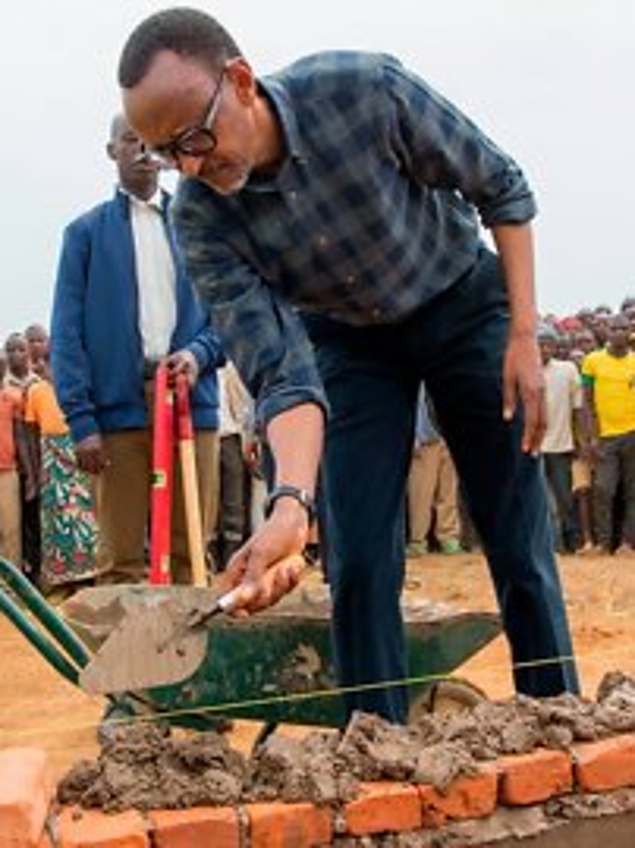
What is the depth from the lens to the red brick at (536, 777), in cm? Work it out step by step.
Edges: (499, 785), (574, 770)
True size parallel to the image plane ≈ 14.1 cm
Size in the image = √((574 − 499)² + (785 − 770)²) = 76 px
Focal length ≈ 1290 px
Distance = focal length × true size / size in the image = 1290 × 14.1 / 76 = 239.3 cm
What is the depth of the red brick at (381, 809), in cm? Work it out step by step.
Edges: (342, 811), (423, 811)
True size parallel to the image plane ≈ 14.1 cm
Size in the image = 423 − 342 = 81 px
Distance = focal length × true size / size in the image = 1290 × 14.1 / 81 = 224.6 cm
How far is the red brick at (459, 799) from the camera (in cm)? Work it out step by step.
Edges: (421, 799), (499, 787)
True size parallel to the image plane ≈ 14.1 cm
Size in the image = √((499 − 421)² + (799 − 787)²) = 79 px
Distance = focal length × true size / size in the image = 1290 × 14.1 / 79 = 230.2 cm
